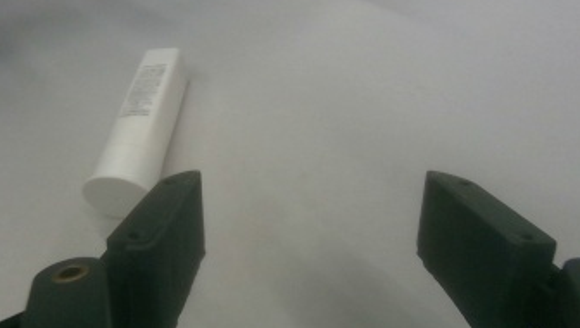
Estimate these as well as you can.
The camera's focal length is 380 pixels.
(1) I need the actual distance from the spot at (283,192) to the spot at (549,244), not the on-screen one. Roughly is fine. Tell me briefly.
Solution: Straight line: 10 centimetres.
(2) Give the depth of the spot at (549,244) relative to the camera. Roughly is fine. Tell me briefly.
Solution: 6 centimetres.
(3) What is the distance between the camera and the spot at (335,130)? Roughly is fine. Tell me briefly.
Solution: Maybe 17 centimetres.
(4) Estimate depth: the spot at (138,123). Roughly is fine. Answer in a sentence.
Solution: The depth is 15 centimetres.
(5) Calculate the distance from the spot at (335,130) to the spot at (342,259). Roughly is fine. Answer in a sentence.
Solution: I get 6 centimetres.
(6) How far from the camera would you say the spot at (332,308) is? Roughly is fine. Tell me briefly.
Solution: Maybe 12 centimetres.
